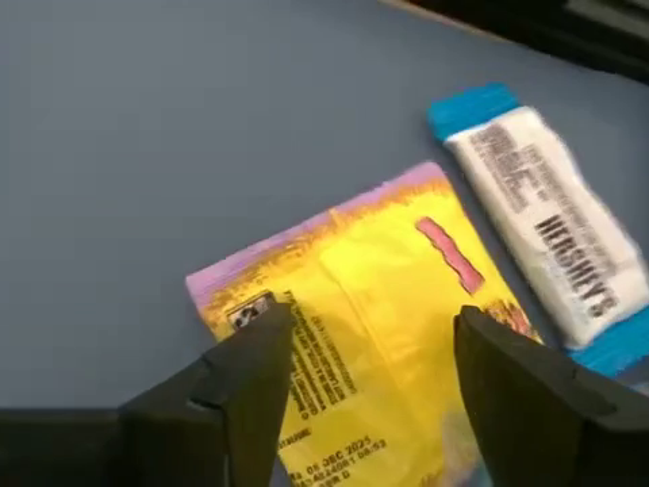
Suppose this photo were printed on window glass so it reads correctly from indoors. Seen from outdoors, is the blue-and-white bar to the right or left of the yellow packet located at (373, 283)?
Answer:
Left
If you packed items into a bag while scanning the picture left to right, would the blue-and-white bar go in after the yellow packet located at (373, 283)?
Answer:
Yes
